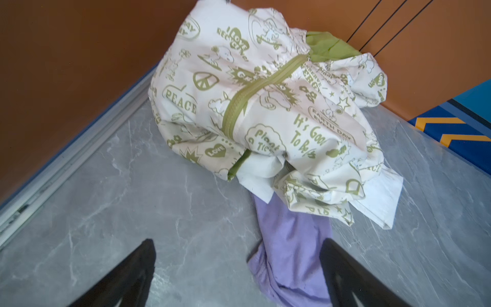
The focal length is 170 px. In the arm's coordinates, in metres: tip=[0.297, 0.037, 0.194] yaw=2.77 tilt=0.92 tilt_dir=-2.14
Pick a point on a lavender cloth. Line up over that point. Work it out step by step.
Lavender cloth: at (292, 244)
Spot straight below the gripper: (209, 241)
Offset right in the image ≈ 0.116 m
Offset up in the image ≈ -0.005 m
Image right, in the arm's axes = (cos(yaw), sin(yaw)) = (cos(2.77), sin(2.77)) = (-0.932, 0.363)
Image up, in the arm's axes = (-sin(yaw), cos(yaw)) = (-0.363, -0.932)
Move = offset right · image right + offset up · image up = 0.116 · (-0.932, 0.363) + (-0.005) · (-0.363, -0.932) = (-0.106, 0.047) m
New position = tip + move = (0.297, 0.037) + (-0.106, 0.047) = (0.191, 0.084) m
Distance to move = √((-0.106)² + 0.047²) = 0.116 m
Lined up to begin with (within 0.02 m)? 0.116 ≥ 0.02, so no
